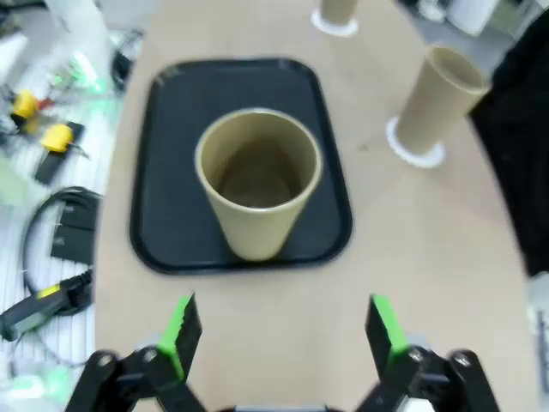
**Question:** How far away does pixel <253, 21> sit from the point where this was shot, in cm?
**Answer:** Roughly 52.9 cm from the viewpoint.

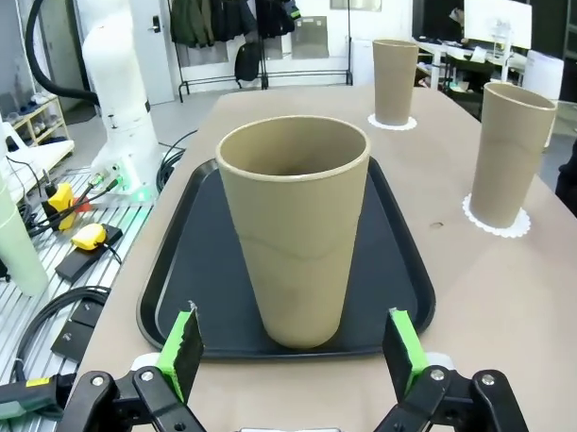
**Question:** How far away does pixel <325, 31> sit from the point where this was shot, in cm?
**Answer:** Roughly 351.9 cm from the viewpoint.

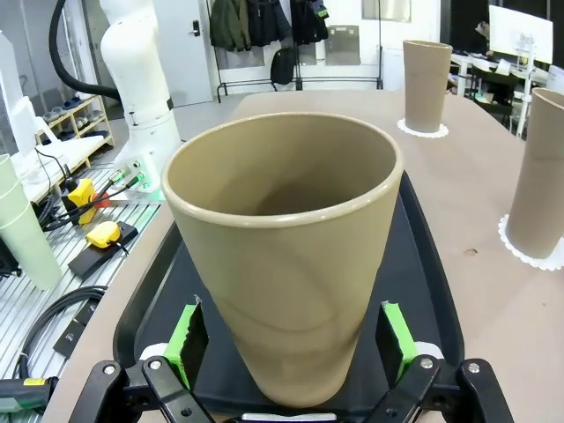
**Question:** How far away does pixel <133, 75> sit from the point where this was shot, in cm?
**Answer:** Roughly 53.6 cm from the viewpoint.

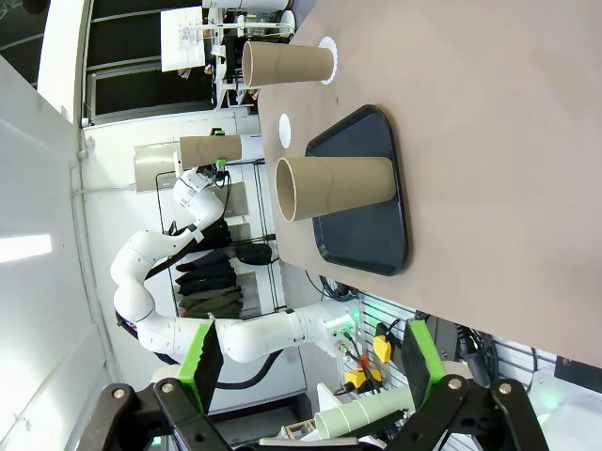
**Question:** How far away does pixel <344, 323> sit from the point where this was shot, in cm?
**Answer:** Roughly 97.5 cm from the viewpoint.

